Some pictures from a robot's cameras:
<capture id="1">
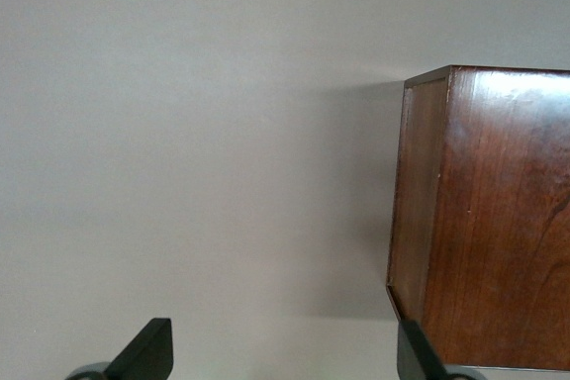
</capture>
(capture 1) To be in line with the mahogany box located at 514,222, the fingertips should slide 234 millimetres right.
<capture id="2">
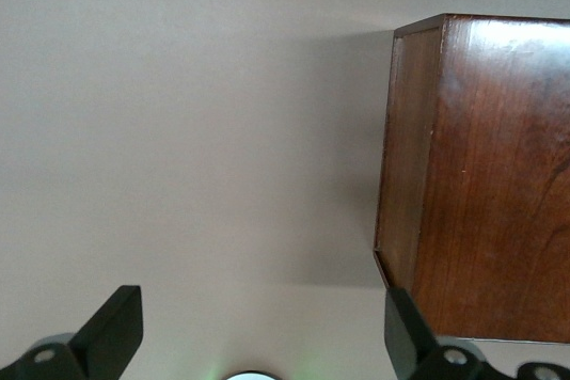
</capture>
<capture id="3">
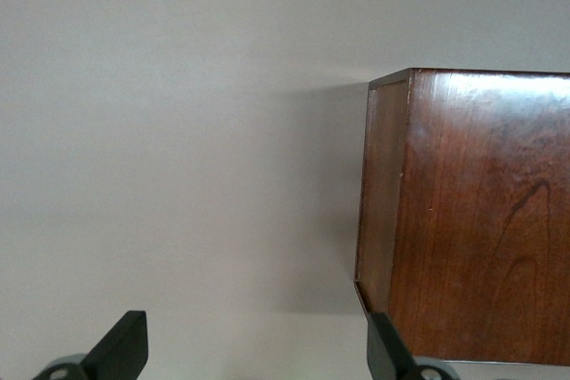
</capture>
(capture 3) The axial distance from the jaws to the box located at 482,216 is 256 millimetres.
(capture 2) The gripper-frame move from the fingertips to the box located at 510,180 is 234 millimetres right, 13 millimetres up and 254 millimetres forward.
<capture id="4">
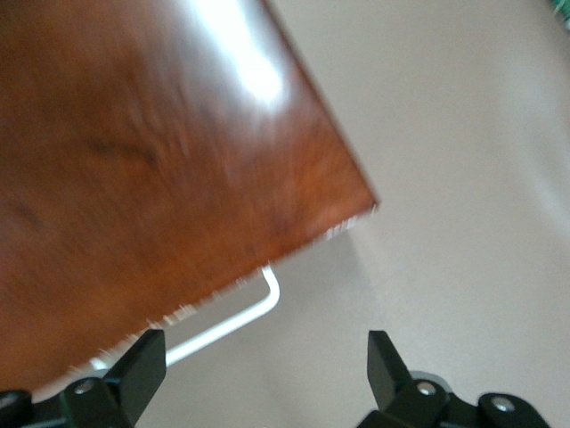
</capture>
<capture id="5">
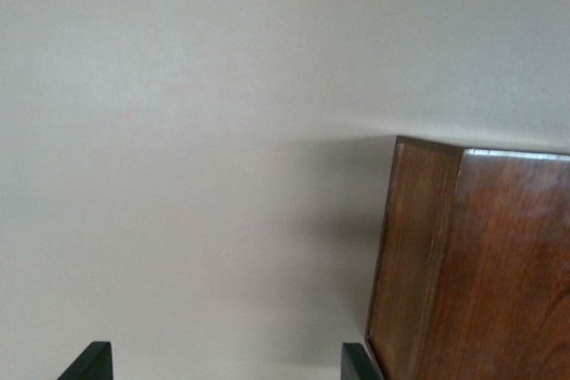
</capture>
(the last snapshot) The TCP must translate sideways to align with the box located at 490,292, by 265 millimetres right.
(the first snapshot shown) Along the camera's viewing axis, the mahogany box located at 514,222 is 416 millimetres out.
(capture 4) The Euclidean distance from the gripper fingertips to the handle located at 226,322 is 285 millimetres.
